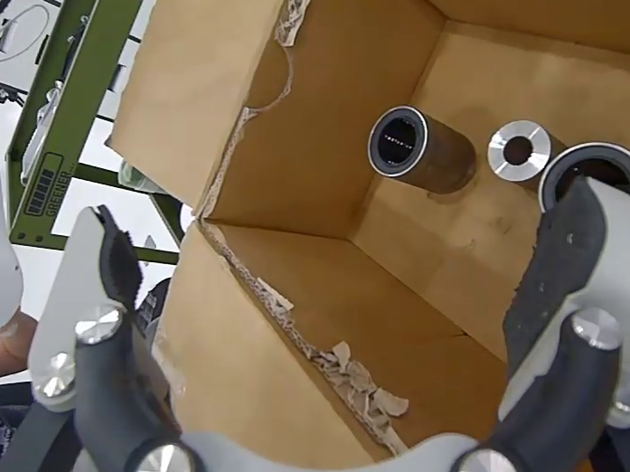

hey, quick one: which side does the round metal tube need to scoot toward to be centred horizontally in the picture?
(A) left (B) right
A
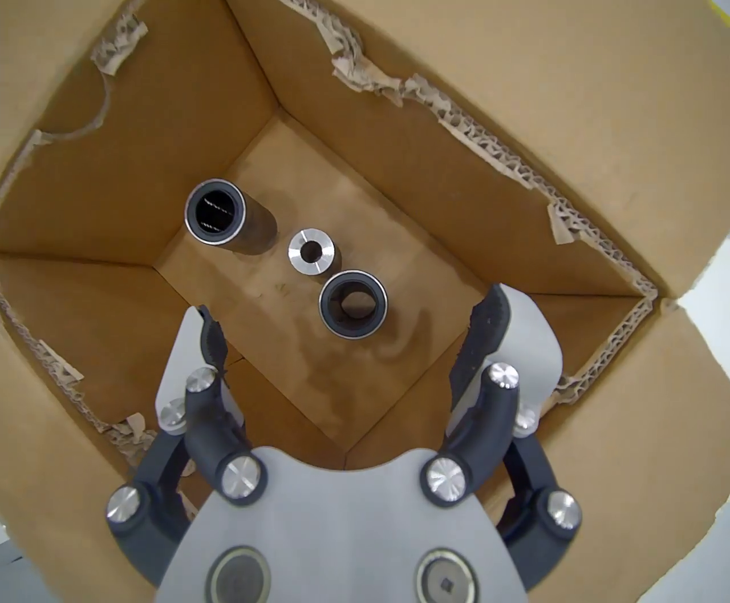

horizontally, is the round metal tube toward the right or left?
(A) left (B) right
A
